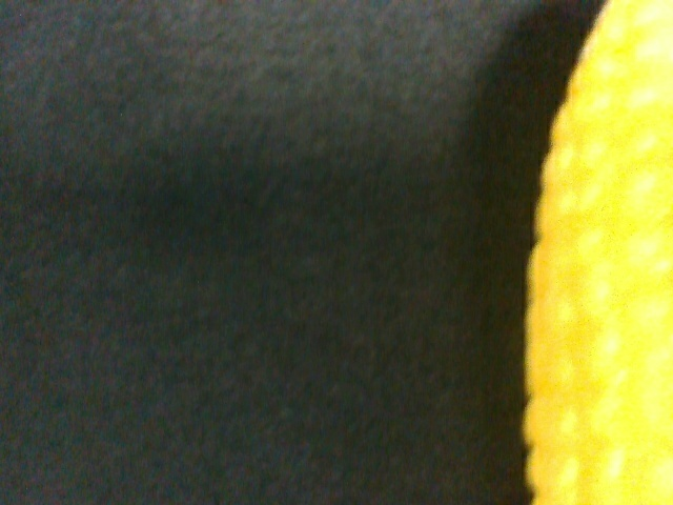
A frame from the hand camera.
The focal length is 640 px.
i need the depth for pixel (205, 204)
In mm, please. Answer: About 80 millimetres.
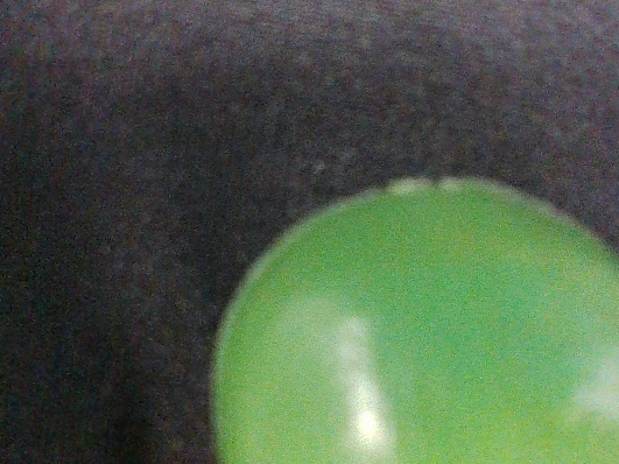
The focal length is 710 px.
i need the depth for pixel (296, 348)
In mm, please. Answer: About 34 millimetres.
